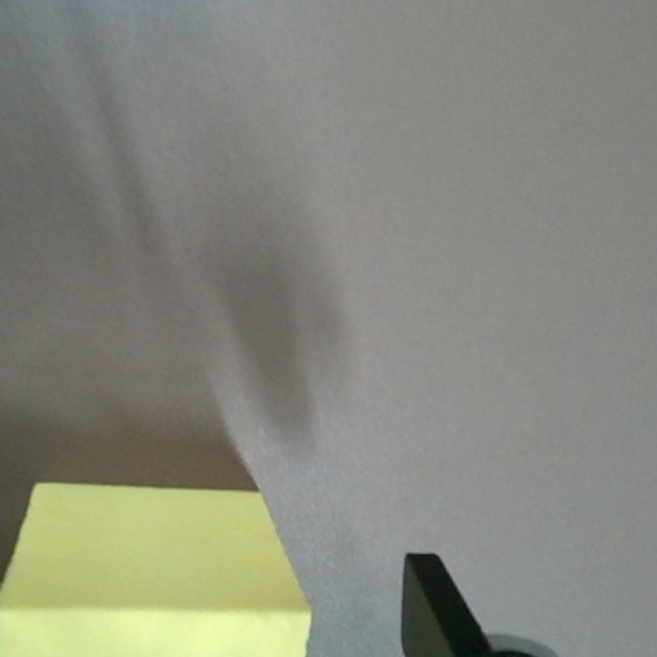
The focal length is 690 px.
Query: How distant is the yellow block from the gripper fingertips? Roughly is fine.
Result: 0.03 m
